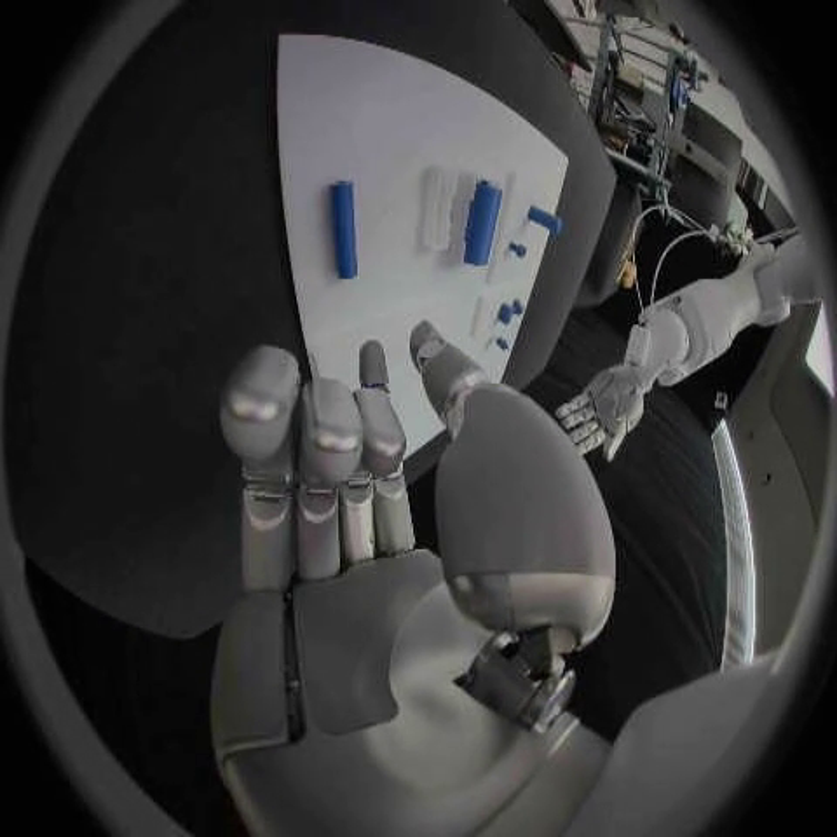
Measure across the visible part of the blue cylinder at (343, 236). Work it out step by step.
Real span ~ 5.0 cm
Edges: (341, 182), (346, 277)
Apparent span = sqrt((346 - 341)**2 + (277 - 182)**2) = 95 px
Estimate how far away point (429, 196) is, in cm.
15.8
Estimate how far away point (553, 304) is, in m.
0.484
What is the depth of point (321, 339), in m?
0.175
